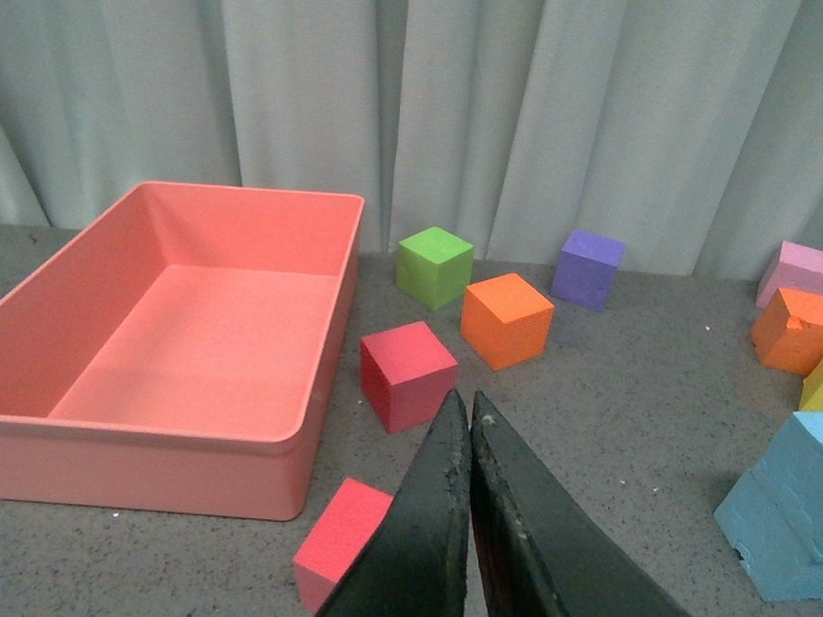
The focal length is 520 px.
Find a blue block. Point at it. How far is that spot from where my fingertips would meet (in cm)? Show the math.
Where the fingertips would meet: at (455, 424), depth ≈ 10.2 cm
Blue block: at (589, 256), depth ≈ 55.7 cm
Forward = object depth - fingertip depth = 55.7 - 10.2 = 45.5 cm
Right of the fingertips ≈ 18.5 cm
Down from the fingertips ≈ -8.6 cm
Total distance = √(forward² + right² + down²) = √(45.5² + 18.5² + (-8.6)²) = 49.9 cm
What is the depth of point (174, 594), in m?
0.312
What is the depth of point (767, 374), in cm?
51.1
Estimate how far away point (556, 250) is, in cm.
65.1
